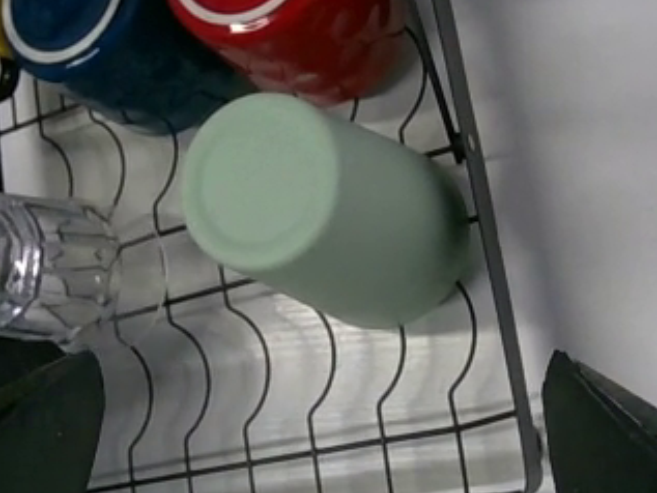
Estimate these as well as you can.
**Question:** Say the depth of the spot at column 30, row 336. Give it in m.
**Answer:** ~0.377 metres

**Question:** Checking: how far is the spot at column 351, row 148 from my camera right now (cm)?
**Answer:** ~27.3 centimetres

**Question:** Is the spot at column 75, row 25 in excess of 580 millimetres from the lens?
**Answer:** Nope

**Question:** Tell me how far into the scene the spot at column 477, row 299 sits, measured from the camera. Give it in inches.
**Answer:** ~15.0 inches

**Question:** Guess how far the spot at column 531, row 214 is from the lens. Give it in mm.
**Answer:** ~385 millimetres

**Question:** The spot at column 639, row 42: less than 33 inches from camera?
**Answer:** Yep

